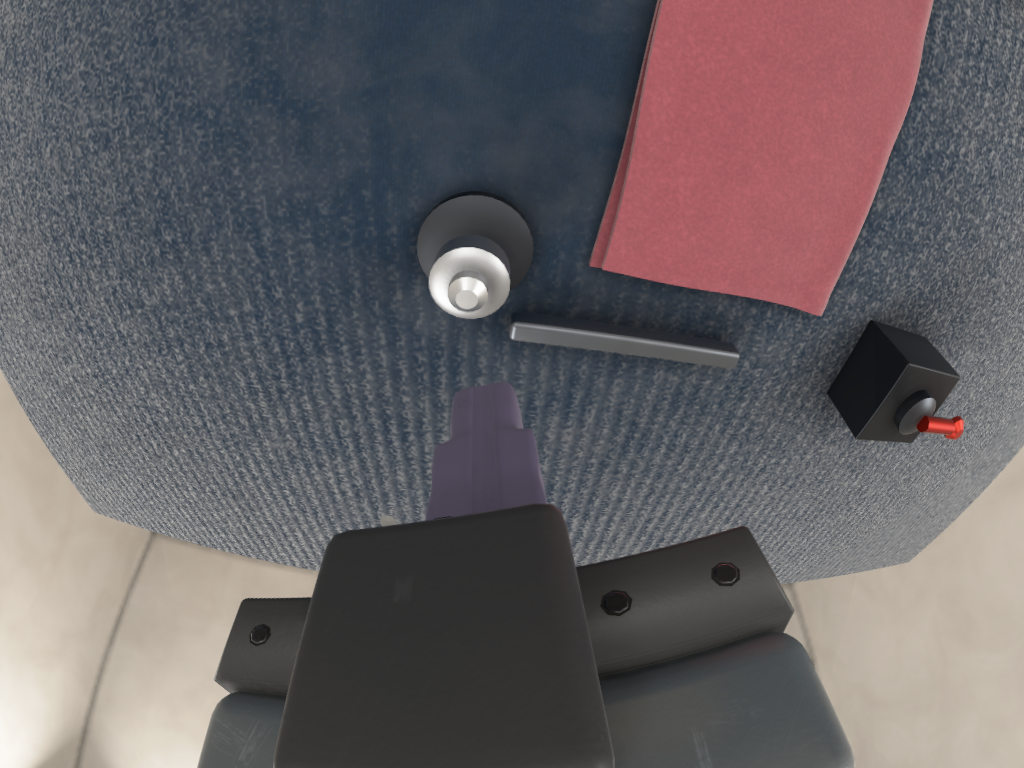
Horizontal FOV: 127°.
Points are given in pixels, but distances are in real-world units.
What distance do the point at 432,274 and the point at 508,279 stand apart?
4.2cm

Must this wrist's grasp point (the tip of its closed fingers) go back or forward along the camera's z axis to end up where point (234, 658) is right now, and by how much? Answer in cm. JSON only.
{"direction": "back", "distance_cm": 9.8}

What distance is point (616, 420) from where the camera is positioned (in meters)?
0.41

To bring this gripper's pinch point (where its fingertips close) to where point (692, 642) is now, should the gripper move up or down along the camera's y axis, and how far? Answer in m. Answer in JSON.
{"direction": "down", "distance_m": 0.024}

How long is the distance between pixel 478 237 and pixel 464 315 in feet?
0.15

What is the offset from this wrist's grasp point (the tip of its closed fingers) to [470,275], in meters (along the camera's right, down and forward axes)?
(-0.015, -0.070, 0.082)

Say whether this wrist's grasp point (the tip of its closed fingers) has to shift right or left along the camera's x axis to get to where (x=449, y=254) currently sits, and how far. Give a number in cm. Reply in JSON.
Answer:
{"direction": "left", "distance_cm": 2.6}

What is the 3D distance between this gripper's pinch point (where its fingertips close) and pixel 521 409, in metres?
0.24

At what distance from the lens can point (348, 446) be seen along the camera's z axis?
1.404ft

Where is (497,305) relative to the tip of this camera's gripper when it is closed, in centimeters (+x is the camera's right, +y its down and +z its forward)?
(-0.1, -5.7, 10.4)

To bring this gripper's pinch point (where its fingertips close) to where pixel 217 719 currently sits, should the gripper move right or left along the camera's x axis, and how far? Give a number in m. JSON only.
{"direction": "left", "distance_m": 0.039}

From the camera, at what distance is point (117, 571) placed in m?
1.69

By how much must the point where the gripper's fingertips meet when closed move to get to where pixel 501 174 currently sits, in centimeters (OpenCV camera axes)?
(0.1, -14.2, 10.8)

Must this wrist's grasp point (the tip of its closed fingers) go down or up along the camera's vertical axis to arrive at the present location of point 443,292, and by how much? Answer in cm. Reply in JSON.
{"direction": "up", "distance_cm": 6.3}

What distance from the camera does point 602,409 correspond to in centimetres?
39.6

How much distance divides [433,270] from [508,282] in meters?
0.04

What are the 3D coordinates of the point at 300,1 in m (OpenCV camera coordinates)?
(-0.124, -0.224, 0.184)

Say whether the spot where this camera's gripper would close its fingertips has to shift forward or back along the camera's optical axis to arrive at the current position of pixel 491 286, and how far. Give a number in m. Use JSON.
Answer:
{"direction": "forward", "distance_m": 0.093}

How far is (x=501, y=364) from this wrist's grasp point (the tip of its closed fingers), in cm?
20.7

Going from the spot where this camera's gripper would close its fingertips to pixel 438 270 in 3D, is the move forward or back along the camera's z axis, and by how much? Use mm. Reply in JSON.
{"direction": "forward", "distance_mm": 88}
